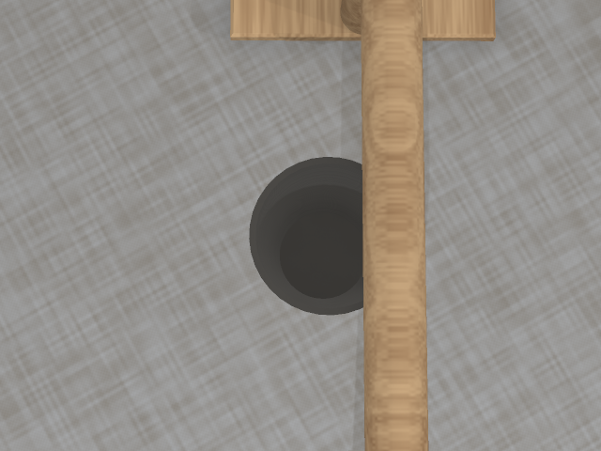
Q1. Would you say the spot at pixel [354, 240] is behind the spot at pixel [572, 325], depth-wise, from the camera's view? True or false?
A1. False.

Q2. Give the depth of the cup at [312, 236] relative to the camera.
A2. 67.2 cm.

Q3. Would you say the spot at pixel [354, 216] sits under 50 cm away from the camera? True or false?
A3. False.

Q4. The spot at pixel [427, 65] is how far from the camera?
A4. 79.8 cm.

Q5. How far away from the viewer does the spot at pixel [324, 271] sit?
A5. 67.0 cm.

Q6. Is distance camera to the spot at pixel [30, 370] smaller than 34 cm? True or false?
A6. False.

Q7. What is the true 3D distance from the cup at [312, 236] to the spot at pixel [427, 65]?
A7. 17.7 cm.

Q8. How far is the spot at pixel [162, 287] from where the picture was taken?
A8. 77.7 cm.

